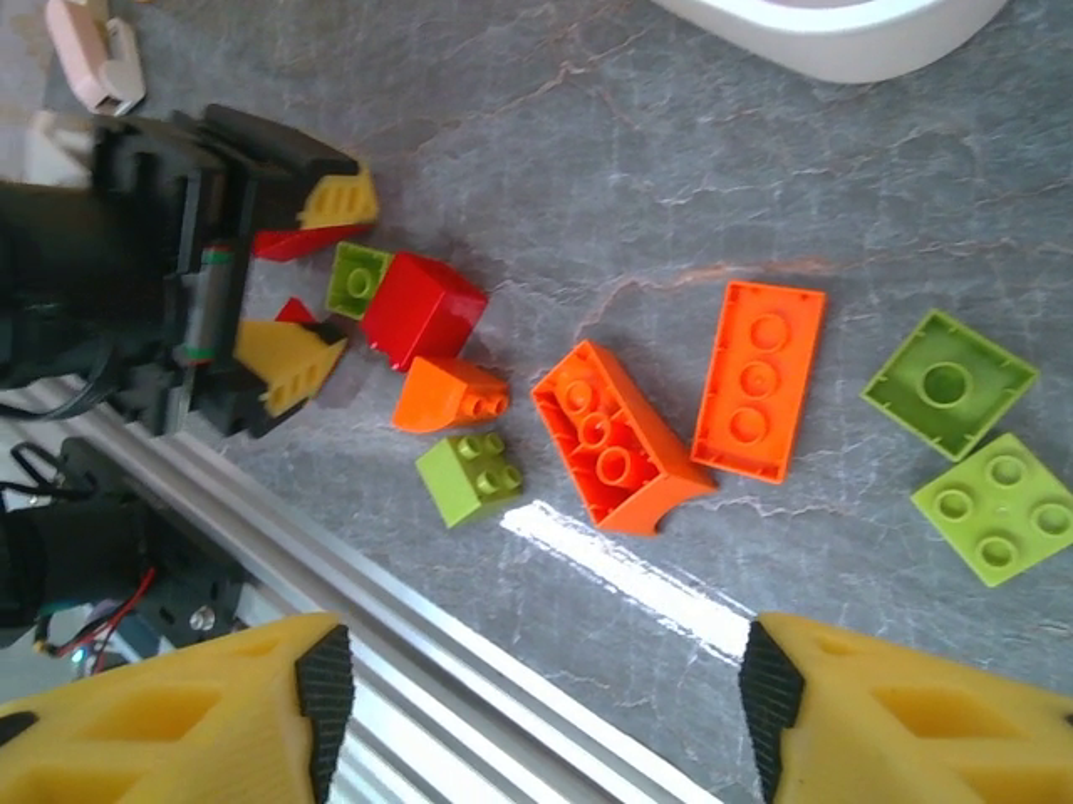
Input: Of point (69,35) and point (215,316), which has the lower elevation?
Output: point (69,35)
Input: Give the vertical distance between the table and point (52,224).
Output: 149 mm
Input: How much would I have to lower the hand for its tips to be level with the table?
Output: 157 mm
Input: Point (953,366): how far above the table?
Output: 22 mm
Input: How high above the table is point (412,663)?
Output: 0 mm
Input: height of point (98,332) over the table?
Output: 137 mm
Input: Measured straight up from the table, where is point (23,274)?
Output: 157 mm
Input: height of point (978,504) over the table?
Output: 19 mm
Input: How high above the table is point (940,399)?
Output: 20 mm
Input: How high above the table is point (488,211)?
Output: 0 mm
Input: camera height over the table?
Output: 238 mm
